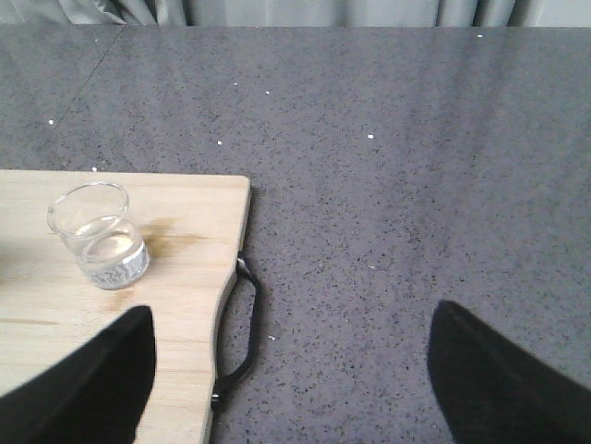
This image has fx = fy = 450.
(1) Which one is less deep in the scene, point (468, 67) or point (545, 221)?
Solution: Point (545, 221)
(2) Which one is less deep in the scene, point (416, 361) or point (195, 230)?
Solution: Point (416, 361)
(3) Which one is less deep in the scene, point (89, 189) or point (275, 204)?
Solution: Point (89, 189)
